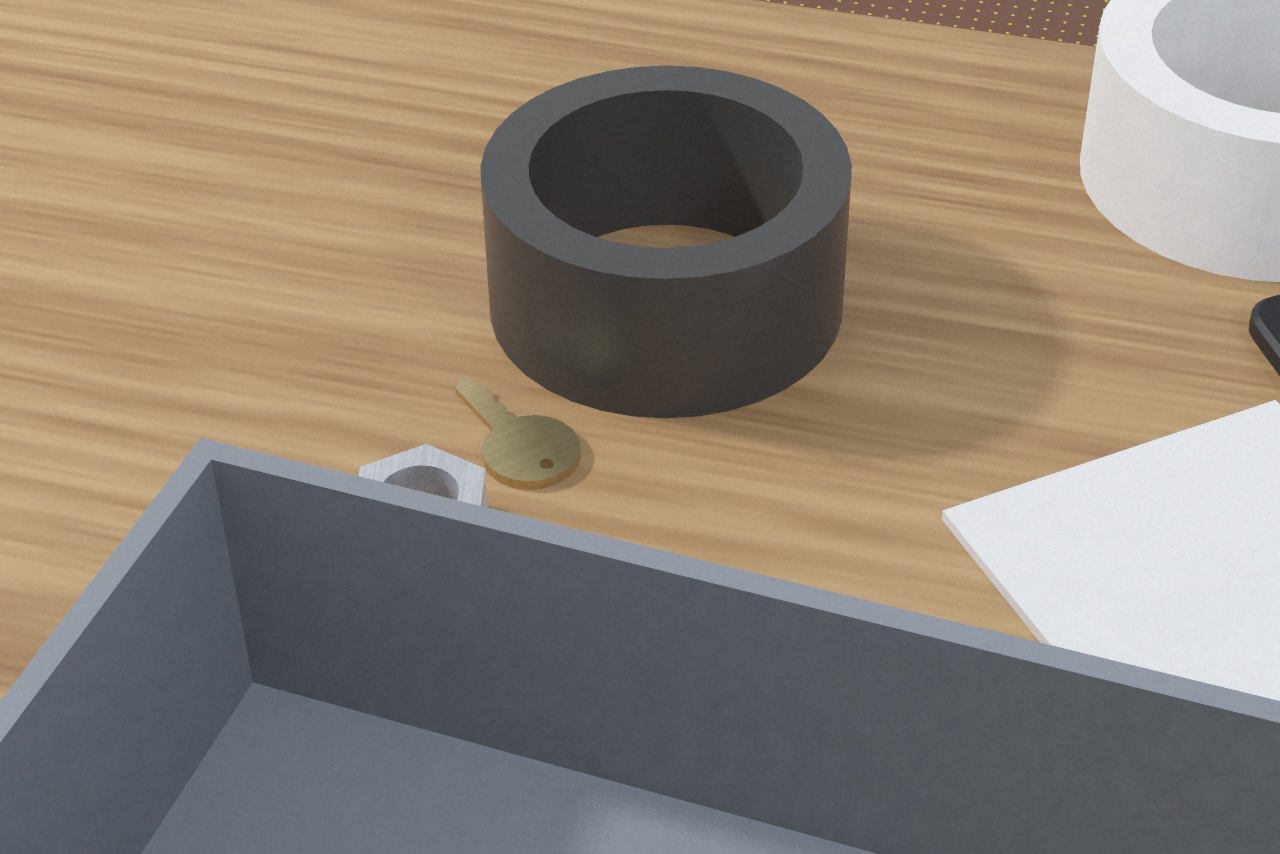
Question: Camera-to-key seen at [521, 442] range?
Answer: 0.588m.

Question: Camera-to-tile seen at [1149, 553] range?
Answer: 0.554m.

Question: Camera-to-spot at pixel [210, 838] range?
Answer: 0.490m.

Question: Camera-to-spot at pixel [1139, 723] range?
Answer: 0.431m.

